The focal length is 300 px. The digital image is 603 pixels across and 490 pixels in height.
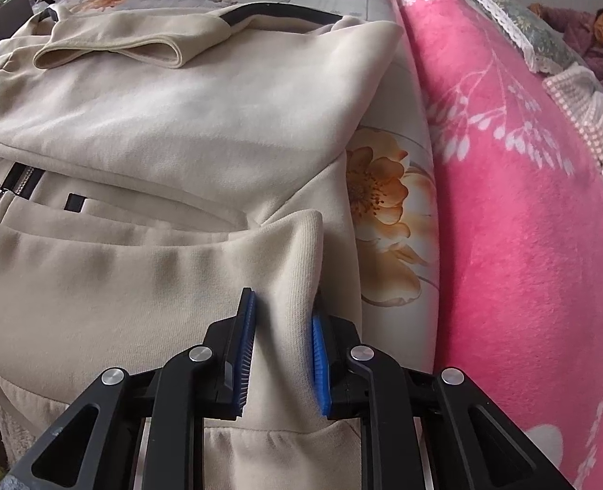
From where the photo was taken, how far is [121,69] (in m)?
0.171

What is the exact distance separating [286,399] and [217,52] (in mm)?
224

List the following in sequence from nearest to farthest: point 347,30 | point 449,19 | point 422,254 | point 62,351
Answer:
1. point 62,351
2. point 422,254
3. point 347,30
4. point 449,19

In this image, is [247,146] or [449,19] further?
[449,19]

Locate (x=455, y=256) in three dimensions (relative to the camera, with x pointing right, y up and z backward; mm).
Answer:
(100, -9, -174)

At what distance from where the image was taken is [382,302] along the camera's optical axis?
0.448 ft

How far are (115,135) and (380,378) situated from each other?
0.166 m

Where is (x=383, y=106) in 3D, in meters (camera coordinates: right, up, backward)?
(0.061, 0.100, -0.193)

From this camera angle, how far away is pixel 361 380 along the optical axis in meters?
0.074

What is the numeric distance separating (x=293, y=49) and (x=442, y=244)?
0.592 ft

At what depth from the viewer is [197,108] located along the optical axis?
0.146 metres

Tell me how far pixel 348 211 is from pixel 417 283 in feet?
0.172

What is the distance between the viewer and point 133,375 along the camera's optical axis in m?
0.068

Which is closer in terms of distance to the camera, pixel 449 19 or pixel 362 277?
pixel 362 277

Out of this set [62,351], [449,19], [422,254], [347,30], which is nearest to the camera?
[62,351]

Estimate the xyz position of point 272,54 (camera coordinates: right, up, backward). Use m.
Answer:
(-0.020, 0.139, -0.182)

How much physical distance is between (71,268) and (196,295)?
7.2 centimetres

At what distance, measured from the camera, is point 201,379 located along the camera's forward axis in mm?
71

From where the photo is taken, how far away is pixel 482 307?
14.8 cm

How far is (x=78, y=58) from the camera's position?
173 mm

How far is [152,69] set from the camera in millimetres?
168

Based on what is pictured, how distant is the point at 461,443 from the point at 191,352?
0.247ft

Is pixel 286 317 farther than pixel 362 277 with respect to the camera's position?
No
